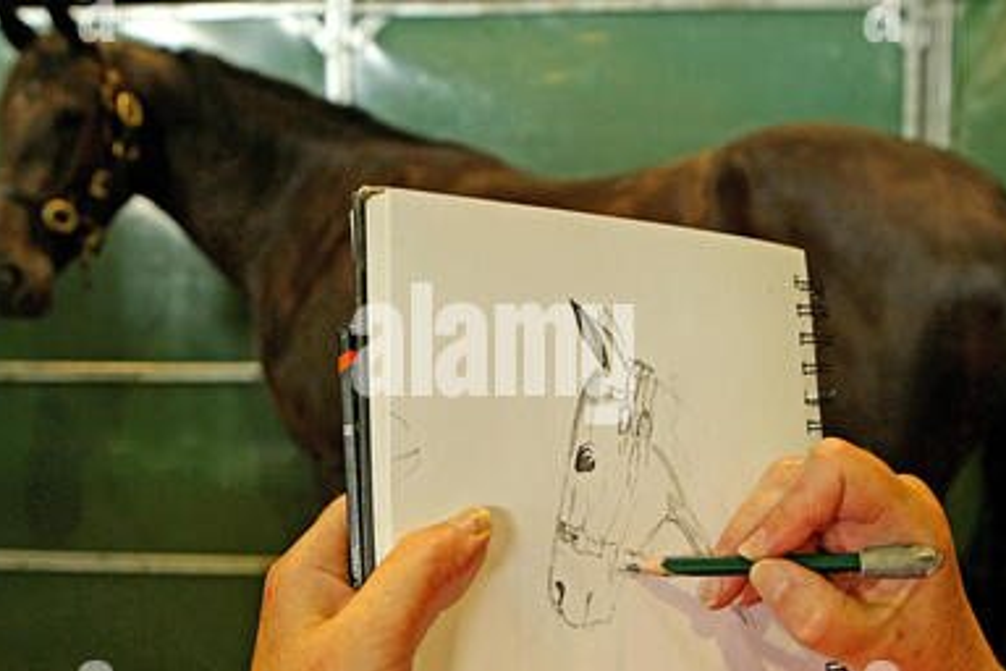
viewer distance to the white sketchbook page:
0.408 m
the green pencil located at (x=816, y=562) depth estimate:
0.421 m
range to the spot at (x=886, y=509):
0.427 m
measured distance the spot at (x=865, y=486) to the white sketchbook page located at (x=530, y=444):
0.153 m
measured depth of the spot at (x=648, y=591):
0.434 m
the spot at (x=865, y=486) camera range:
0.423 m
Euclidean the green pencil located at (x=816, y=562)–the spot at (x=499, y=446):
0.152 m
